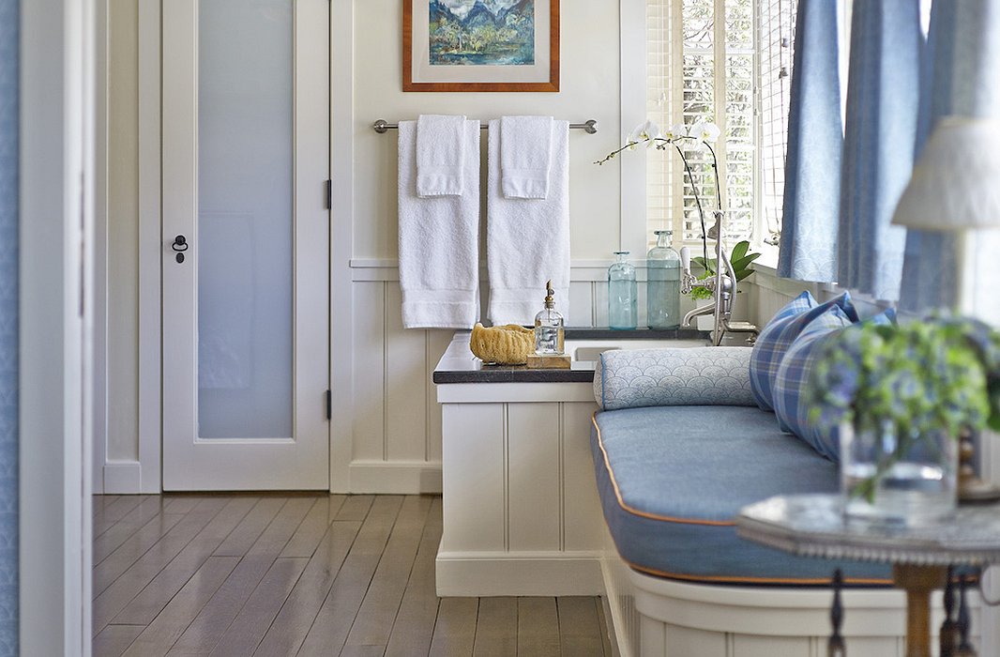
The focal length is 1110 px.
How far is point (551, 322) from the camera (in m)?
3.12
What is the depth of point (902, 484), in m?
1.31
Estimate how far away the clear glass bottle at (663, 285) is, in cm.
398.2
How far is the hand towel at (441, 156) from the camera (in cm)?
392.6
